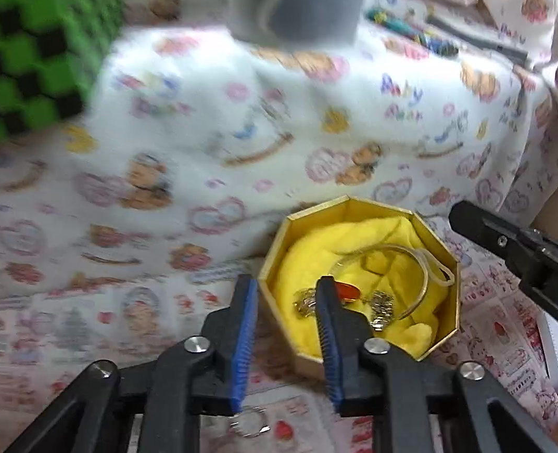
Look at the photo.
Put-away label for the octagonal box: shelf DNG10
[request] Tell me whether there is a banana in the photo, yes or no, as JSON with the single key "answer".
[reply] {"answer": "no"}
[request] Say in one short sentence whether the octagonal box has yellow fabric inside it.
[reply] Yes, the octagonal box has yellow fabric inside it.
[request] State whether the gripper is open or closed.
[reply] Open
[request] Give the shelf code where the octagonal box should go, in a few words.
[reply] Shelf DNG10
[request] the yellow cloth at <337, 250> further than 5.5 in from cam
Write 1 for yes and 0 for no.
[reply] 1
